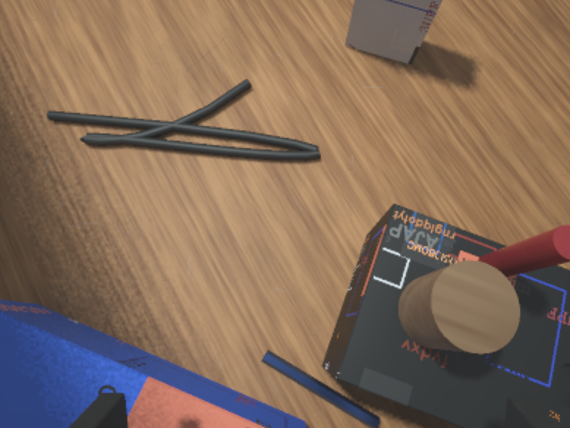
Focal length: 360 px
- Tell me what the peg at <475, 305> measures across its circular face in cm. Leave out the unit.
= 2.8
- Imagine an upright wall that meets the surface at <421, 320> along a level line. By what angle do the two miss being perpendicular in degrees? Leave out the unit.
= 90
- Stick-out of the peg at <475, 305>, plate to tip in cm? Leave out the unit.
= 3.2
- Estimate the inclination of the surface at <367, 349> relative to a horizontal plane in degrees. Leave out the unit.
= 0
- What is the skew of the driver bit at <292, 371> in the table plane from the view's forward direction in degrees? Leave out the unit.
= 60
